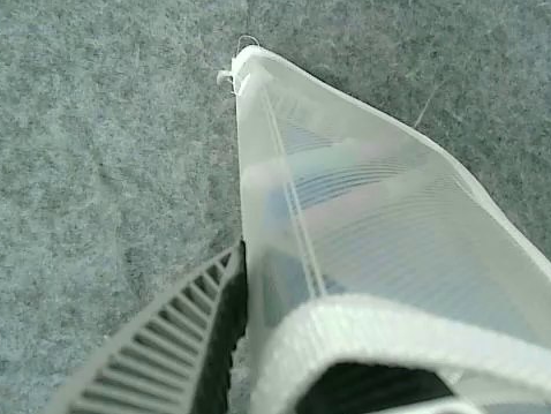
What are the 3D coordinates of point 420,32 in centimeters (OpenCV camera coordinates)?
(8.1, -9.7, 28.6)

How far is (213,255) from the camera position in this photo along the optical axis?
0.277m

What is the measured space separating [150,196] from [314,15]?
12.7cm

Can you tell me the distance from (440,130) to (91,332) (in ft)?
0.714

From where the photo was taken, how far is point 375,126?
0.913 ft

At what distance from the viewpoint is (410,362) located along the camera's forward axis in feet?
0.287

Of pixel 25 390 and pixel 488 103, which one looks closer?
pixel 25 390

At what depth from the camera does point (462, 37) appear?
29.2 centimetres

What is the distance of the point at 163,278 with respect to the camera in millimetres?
272

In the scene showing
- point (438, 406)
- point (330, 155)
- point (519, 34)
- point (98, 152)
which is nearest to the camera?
point (438, 406)

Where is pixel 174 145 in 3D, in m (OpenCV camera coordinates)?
(-0.051, -0.031, 0.266)

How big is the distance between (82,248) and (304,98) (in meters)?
0.133

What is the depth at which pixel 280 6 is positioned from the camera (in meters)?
0.268

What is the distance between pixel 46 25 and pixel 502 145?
0.829 ft

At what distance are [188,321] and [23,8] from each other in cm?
20.5

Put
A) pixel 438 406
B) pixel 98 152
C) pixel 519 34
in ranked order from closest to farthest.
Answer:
pixel 438 406 → pixel 98 152 → pixel 519 34

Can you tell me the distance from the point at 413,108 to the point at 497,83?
5.6 cm

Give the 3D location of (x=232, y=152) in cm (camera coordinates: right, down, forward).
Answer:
(-2.2, -2.8, 27.2)

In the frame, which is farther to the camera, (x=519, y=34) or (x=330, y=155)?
(x=519, y=34)

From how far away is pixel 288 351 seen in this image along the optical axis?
0.315 feet

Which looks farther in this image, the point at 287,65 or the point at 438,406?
the point at 287,65

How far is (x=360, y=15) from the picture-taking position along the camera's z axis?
27.8 cm

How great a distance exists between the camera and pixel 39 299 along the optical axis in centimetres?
26.2
